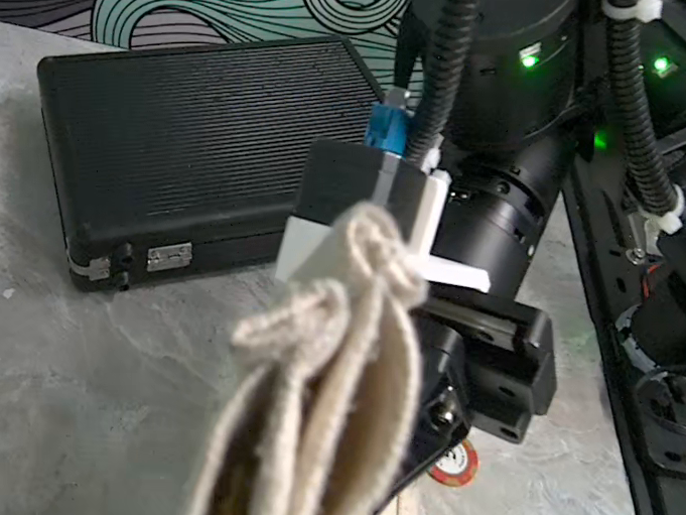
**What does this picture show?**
A robot arm with its gripper and some beige fabric are in front of a closed ridged case on a grey surface, with a round chip partly visible below.

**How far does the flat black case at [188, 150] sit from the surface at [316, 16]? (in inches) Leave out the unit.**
11.0

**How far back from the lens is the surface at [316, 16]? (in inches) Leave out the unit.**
28.2

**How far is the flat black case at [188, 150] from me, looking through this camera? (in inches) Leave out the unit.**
19.9

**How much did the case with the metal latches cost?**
Can't tell from the photo.

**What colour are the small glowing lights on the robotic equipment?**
The small lights are green.

